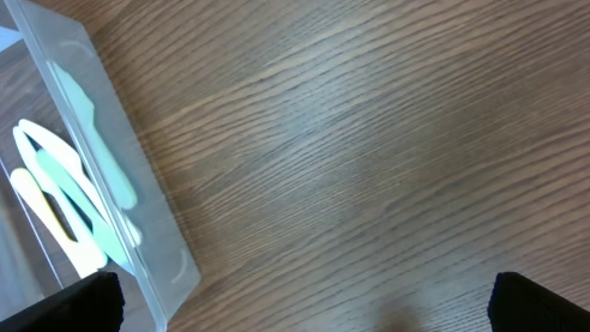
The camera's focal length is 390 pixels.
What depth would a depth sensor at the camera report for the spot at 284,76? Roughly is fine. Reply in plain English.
Depth: 358 millimeters.
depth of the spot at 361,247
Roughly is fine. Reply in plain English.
Estimated at 367 millimeters.
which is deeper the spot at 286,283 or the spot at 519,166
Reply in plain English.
The spot at 286,283 is deeper.
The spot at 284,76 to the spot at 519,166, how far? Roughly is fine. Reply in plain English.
Close to 222 millimeters.
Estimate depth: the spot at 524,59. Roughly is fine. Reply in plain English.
About 319 millimeters from the camera.
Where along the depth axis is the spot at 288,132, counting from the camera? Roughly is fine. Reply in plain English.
Somewhere near 365 millimeters.
